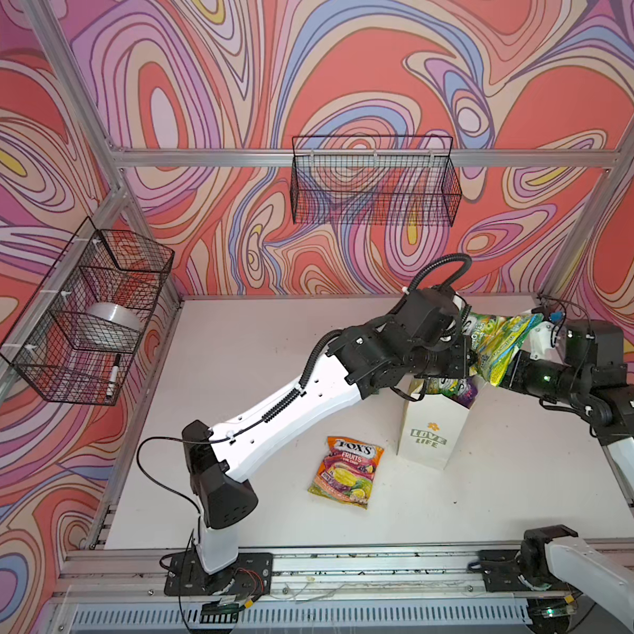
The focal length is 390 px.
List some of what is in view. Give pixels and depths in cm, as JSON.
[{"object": "orange fruits candy bag", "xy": [346, 468], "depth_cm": 84.7}, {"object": "silver tape roll", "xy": [117, 313], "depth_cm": 75.1}, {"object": "aluminium front rail", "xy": [82, 575], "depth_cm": 75.6}]
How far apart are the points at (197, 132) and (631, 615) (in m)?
1.146
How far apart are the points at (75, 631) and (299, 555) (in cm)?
41.2
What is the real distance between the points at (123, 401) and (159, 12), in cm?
84.8
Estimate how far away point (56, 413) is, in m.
0.759
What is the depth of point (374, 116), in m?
0.890
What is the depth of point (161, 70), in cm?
80.1
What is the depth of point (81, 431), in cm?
83.0
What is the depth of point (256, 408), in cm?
46.0
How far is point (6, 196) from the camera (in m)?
0.648
